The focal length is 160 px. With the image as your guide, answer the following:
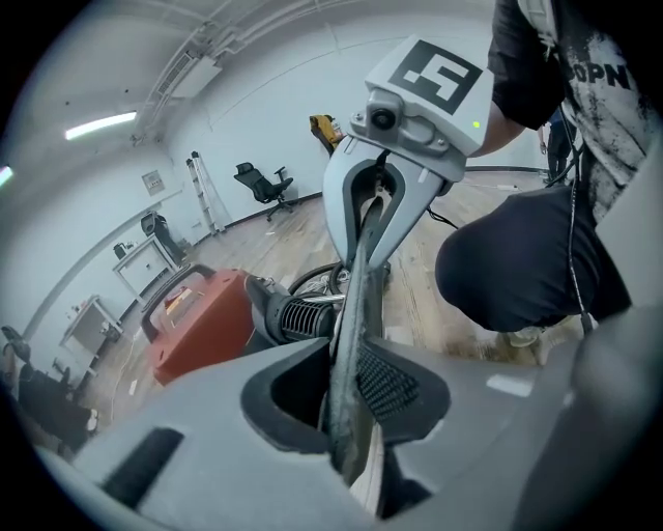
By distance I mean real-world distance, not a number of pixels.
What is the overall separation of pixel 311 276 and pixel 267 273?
492 mm

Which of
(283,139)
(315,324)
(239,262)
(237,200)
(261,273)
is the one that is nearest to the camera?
(315,324)

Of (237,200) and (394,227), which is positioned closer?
(394,227)

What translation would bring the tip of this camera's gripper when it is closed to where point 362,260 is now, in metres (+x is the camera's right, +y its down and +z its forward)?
(0.012, -0.054, 0.014)

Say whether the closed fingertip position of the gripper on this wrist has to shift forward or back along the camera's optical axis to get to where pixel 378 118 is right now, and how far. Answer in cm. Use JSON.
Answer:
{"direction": "back", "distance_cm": 2.0}

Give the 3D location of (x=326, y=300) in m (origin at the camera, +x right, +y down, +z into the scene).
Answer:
(-0.042, 0.158, 0.634)

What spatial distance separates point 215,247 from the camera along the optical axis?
2.457 meters

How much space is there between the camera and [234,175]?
89.46 inches

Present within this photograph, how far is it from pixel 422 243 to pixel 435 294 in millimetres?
390

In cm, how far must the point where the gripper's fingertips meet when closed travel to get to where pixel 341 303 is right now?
55.3

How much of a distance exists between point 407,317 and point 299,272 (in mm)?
719

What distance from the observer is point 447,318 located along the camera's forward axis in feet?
1.553

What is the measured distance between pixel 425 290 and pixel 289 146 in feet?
9.395

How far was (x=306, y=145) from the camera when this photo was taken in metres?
2.172

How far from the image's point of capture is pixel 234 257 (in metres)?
1.681

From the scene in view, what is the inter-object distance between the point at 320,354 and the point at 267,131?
3250 millimetres

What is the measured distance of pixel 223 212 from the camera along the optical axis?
327.5 centimetres

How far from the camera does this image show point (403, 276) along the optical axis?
70.3 centimetres

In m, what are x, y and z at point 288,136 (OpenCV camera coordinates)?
(-0.801, -2.080, 2.106)

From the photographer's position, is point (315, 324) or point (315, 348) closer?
point (315, 348)

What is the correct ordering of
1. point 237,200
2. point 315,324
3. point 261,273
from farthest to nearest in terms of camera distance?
point 237,200
point 261,273
point 315,324

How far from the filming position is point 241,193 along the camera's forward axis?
2915 millimetres

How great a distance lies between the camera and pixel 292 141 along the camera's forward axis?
215.5 cm

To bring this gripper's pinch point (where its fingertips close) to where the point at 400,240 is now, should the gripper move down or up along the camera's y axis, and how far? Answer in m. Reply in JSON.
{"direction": "up", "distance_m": 0.071}

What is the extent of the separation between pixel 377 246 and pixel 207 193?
14.960 ft

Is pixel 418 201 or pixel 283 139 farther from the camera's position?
pixel 283 139

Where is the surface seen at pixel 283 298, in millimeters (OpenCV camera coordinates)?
(-72, 48, 199)
